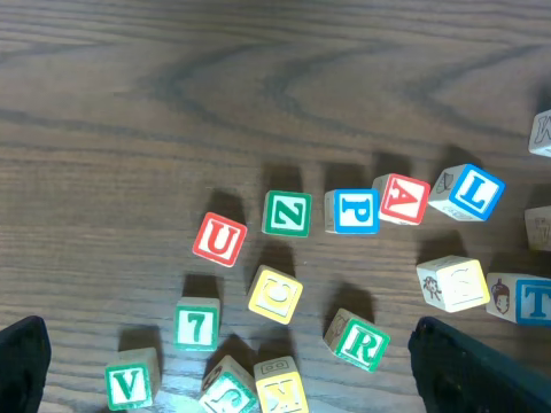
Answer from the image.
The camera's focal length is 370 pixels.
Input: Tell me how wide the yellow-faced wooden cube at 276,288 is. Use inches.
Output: 1.3 in
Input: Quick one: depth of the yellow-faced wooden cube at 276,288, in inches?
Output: 10.0 in
